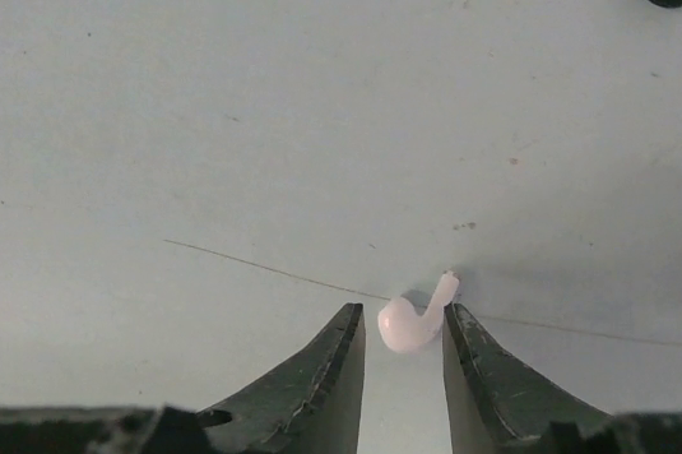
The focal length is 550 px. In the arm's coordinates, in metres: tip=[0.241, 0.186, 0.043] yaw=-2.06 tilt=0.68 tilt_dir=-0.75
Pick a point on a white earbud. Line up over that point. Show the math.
White earbud: at (409, 329)
Spot straight below the gripper: (382, 281)
Offset right in the image ≈ 0.009 m
Offset up in the image ≈ -0.017 m
Image right, in the arm's axes = (cos(yaw), sin(yaw)) = (cos(-2.06), sin(-2.06)) = (-0.470, -0.883)
Image up, in the arm's axes = (-sin(yaw), cos(yaw)) = (0.883, -0.470)
Move = offset right × image right + offset up × image up = 0.009 × (-0.470, -0.883) + (-0.017) × (0.883, -0.470) = (-0.019, 0.000) m
New position = tip + move = (0.241, 0.186) + (-0.019, 0.000) = (0.222, 0.186) m
Distance to move = √((-0.019)² + 0.000²) = 0.019 m
Already lined up (within 0.02 m)? 0.019 < 0.02, so yes
